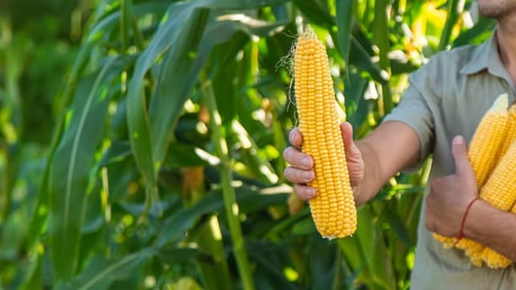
The spot at (495, 84) lies at a distance from the corn cob @ (323, 140) of about 0.4 m.
The camera sees the corn cob @ (323, 140) at a depth of 2.2 m.
The spot at (377, 157) is at a depth of 2.4 m.
Looking through the camera, the spot at (511, 115) is about 2.4 m away.
The spot at (71, 173) is at a depth of 2.8 m.
As the crow flies, the spot at (377, 157) to the spot at (71, 173) is 0.6 m.
The camera depth at the spot at (495, 84) is 2.4 m.
